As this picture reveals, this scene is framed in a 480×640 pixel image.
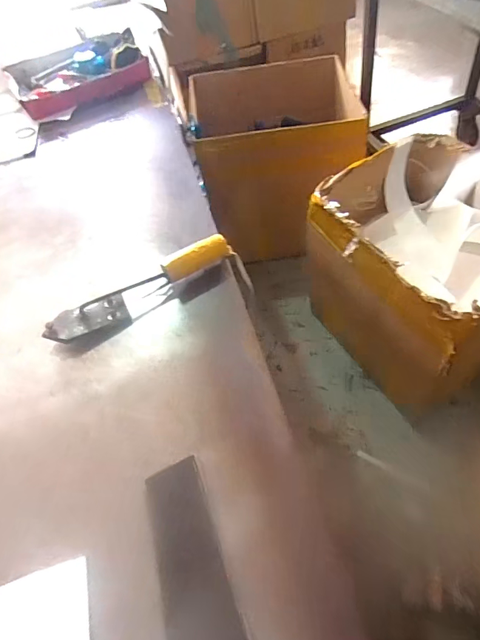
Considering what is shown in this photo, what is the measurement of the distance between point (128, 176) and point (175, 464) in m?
0.531

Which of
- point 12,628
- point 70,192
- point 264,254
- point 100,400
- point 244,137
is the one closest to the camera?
point 12,628

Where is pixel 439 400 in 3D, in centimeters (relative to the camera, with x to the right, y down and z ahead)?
(64.4, 24.6, 137.4)

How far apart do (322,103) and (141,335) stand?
1453mm

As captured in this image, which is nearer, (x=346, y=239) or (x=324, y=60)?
(x=346, y=239)

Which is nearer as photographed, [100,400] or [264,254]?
[100,400]

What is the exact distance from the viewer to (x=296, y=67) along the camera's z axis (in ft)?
4.648

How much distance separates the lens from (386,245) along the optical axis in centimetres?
117.6

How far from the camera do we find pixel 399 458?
4.184ft

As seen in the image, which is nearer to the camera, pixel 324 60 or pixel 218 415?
pixel 218 415

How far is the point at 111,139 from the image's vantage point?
33.94 inches

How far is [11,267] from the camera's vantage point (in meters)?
0.730

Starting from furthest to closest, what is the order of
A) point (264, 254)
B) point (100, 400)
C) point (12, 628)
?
point (264, 254) → point (100, 400) → point (12, 628)

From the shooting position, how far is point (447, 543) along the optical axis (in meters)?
1.147

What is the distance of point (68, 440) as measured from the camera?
21.94 inches

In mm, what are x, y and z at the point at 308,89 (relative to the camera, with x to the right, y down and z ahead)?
(272, -919, 1554)

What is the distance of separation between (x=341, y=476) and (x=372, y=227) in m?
0.714

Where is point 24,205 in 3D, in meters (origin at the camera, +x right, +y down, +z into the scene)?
(-0.398, -0.221, 0.812)

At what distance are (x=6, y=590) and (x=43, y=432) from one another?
0.499 ft

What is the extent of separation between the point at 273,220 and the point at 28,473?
3.850 feet

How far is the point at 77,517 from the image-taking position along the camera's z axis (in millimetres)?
503

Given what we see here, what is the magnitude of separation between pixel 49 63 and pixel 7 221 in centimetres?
55.9

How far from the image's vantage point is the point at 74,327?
2.008ft
